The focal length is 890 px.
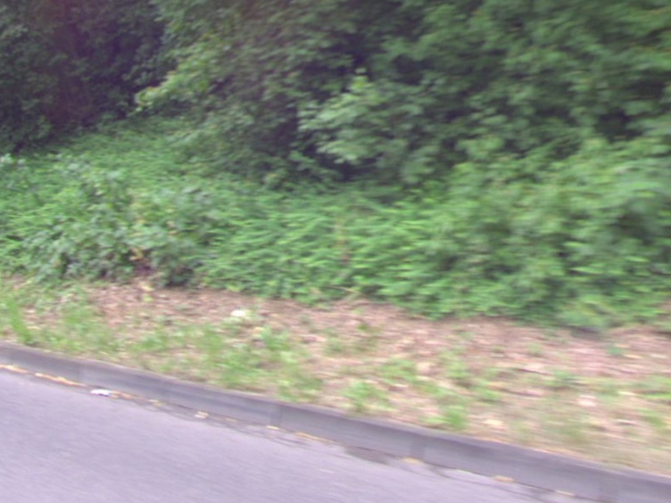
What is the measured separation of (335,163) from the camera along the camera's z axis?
858 centimetres

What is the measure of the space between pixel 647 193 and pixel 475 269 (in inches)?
50.7

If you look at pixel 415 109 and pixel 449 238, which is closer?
pixel 449 238

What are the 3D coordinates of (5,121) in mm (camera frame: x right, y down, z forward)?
(-5811, -2210, 15358)

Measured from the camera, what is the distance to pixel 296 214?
8.17 meters

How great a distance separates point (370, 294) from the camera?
6836mm

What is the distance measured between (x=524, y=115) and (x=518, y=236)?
1552 mm

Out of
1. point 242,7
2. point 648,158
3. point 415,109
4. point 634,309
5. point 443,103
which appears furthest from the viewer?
point 242,7

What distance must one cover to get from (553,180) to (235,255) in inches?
110

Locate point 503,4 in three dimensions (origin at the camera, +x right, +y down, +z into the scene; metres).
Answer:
(1.56, -2.24, 8.17)

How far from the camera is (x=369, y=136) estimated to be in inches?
300

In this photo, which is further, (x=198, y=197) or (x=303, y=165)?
(x=303, y=165)

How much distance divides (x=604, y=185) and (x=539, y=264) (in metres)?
0.80

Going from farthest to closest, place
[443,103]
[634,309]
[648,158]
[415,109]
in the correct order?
[443,103] > [415,109] > [648,158] > [634,309]

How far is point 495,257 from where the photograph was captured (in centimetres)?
638

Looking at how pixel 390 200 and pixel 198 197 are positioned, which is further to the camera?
pixel 198 197

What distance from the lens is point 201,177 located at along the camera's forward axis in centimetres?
882

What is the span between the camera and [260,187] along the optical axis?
8412mm

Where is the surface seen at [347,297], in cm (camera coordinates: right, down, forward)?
(9, 34, 694)

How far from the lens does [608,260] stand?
5.88 metres

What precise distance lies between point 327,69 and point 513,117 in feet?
5.88

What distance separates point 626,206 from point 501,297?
39.1 inches

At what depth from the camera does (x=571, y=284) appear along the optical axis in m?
6.09
